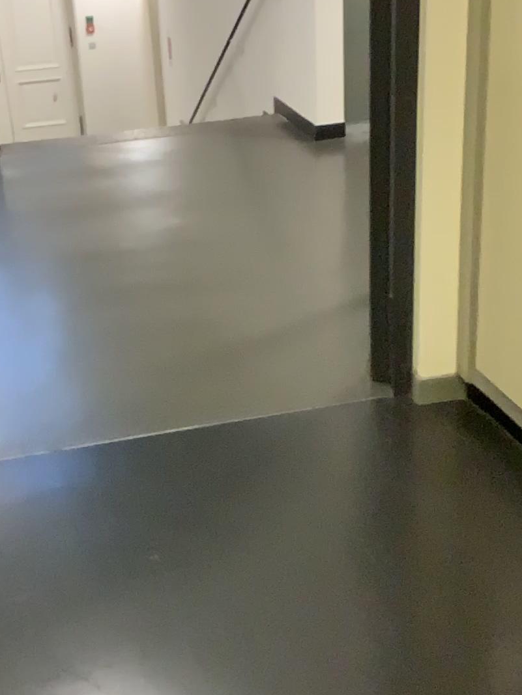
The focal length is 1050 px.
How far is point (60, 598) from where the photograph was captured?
2.32 meters

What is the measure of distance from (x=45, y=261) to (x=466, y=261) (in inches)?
83.4

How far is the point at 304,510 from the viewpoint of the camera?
102 inches

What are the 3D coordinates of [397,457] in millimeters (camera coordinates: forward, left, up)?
(2821, -361, -289)

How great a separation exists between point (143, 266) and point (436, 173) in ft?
5.84

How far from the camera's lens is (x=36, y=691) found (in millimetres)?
2060

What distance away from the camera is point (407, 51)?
8.76ft

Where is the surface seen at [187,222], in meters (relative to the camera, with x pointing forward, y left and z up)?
(4.76, 0.34, 0.57)

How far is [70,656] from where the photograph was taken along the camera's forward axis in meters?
2.15

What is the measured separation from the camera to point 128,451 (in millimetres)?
2925

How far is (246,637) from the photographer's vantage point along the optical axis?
86.0 inches

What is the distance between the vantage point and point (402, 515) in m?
2.56

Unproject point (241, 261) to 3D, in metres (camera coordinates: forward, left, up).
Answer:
(4.26, 0.08, 0.35)

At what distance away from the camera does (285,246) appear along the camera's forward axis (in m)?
4.40
